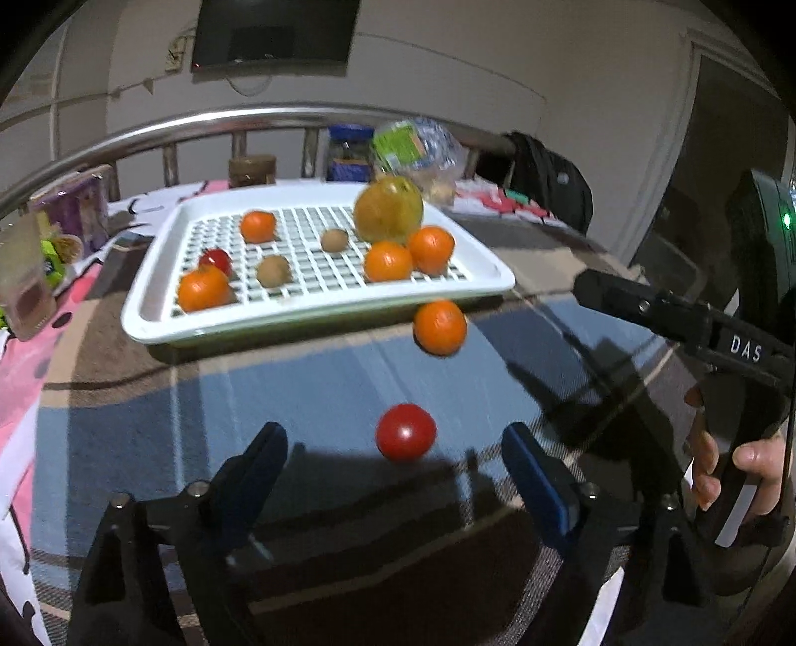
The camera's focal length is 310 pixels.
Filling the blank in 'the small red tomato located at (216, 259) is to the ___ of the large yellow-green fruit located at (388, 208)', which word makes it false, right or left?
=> right
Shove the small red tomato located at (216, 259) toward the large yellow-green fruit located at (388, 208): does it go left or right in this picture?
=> right
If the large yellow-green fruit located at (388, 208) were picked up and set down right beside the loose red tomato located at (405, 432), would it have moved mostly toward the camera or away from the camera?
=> toward the camera
